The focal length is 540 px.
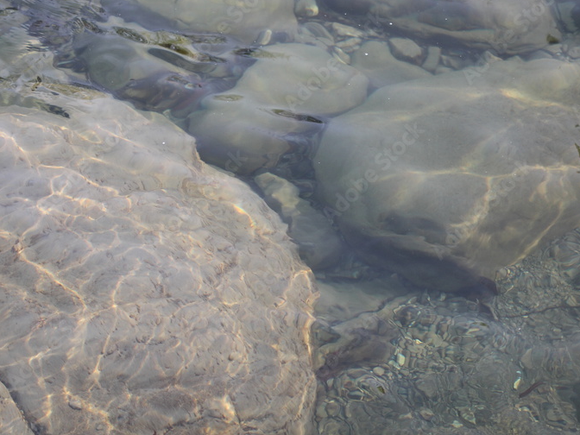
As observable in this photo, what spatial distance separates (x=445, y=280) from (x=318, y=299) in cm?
111

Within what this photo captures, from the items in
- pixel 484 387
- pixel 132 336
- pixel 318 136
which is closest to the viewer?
pixel 132 336

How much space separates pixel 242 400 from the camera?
369 centimetres

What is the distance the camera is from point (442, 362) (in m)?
4.35

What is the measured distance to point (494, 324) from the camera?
14.7 feet

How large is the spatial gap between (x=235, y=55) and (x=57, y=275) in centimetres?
300

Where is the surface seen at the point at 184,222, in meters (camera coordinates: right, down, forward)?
(-0.81, 0.03, 4.10)

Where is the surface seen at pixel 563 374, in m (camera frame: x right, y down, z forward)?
(2.03, 1.16, 4.11)

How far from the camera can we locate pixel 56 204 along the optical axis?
3.86 meters

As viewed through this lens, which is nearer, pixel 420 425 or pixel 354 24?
pixel 420 425

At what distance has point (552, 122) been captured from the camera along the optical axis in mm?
4734

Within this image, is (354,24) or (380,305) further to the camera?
(354,24)

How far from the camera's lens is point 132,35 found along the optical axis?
550cm

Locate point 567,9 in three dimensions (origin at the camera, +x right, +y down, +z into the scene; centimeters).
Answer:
(298, -223, 577)

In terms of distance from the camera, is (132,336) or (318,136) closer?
(132,336)

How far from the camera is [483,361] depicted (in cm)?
428

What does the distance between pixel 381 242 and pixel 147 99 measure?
2621 mm

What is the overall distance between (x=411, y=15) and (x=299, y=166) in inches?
88.7

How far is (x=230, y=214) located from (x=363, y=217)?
1.19 meters

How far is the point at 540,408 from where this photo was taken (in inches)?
158

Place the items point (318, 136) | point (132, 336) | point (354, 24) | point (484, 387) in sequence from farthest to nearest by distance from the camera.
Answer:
point (354, 24) → point (318, 136) → point (484, 387) → point (132, 336)

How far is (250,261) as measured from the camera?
4.18 metres

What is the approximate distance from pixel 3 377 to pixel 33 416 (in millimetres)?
314
